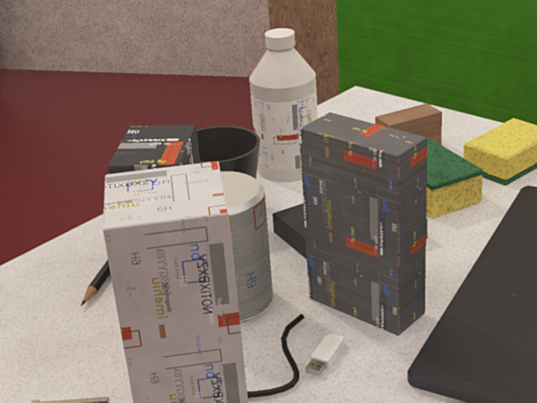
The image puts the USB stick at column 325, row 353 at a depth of 72 cm.
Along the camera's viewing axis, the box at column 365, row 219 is 72 cm out.
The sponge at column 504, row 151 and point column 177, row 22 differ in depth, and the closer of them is the sponge at column 504, row 151.
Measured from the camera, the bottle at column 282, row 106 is 96 cm away.
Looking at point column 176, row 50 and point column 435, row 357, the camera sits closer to point column 435, row 357.
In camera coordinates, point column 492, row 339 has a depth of 72 cm.
